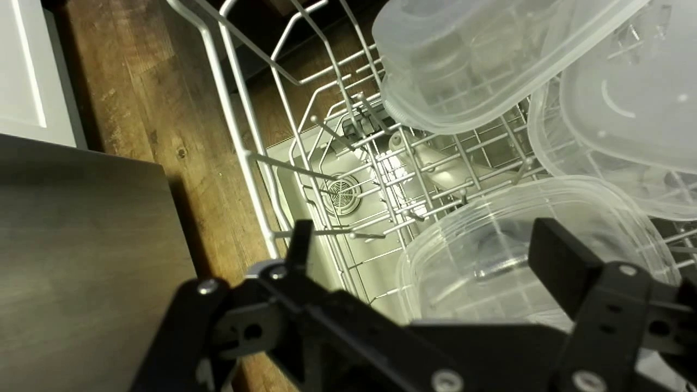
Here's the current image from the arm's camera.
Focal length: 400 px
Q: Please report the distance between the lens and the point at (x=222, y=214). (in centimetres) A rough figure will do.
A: That's 104 cm.
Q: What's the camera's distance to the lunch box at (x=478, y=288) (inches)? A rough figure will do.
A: The camera is 12 in from the lunch box at (x=478, y=288).
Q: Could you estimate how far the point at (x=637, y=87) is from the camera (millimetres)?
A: Maybe 214 mm.
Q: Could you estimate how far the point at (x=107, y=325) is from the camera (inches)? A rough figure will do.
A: About 27 in.
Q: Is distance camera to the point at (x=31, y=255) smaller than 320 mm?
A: No
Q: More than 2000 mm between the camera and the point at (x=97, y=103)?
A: No
